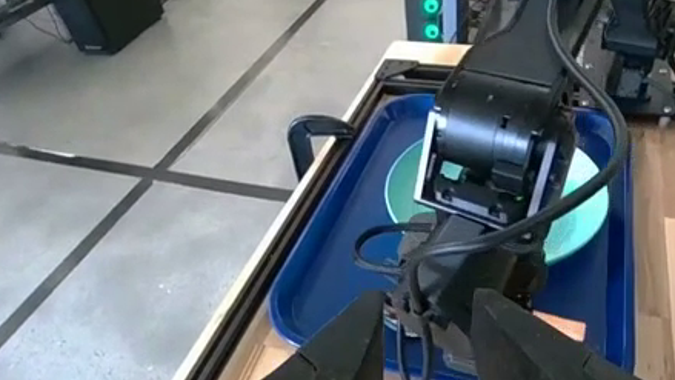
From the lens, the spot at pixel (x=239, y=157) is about 7.5 ft away.
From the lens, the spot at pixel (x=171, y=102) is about 9.1 ft away.
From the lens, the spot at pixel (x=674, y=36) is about 1.9 ft away.
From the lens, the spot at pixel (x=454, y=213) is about 1.0 ft away.
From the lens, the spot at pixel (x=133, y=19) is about 11.4 ft away.
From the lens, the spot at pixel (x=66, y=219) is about 7.1 ft away.
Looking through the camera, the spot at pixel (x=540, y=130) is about 0.8 ft away.
